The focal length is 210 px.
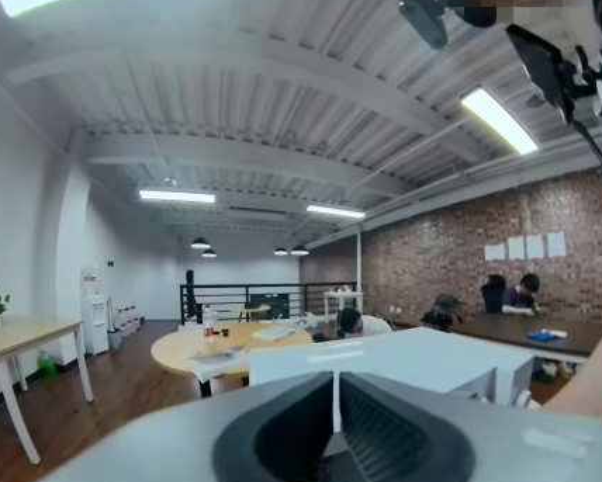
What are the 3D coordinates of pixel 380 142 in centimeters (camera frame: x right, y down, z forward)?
(106.0, -139.7, 272.5)

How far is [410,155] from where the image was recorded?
9.565 ft

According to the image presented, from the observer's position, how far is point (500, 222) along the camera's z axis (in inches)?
88.95

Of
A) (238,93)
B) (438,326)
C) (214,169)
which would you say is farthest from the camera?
(214,169)

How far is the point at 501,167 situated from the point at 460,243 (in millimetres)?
1342

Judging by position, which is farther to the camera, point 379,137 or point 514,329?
point 379,137

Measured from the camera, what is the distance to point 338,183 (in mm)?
3281

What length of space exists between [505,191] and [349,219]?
11.766 ft

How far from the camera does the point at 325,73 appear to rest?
4.869 feet

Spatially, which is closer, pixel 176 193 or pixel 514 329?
pixel 514 329

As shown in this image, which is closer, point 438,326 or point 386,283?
point 438,326

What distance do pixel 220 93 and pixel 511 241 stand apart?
394.7 centimetres

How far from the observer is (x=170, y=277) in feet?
16.053

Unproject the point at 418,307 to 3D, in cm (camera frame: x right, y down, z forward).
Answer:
(223.5, 124.0, 352.5)

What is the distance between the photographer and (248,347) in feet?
3.623

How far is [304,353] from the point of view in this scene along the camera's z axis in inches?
13.47

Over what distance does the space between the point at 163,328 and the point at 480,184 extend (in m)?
6.637

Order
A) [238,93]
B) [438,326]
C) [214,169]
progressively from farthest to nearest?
[214,169] > [438,326] > [238,93]

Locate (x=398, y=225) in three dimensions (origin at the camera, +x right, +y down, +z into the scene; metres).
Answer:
(2.101, -0.375, 4.304)

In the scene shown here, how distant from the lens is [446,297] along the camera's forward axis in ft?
9.513

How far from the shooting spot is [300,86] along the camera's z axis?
190.4cm

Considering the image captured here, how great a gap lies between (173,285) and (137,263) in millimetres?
1063

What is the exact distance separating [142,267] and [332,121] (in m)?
4.865
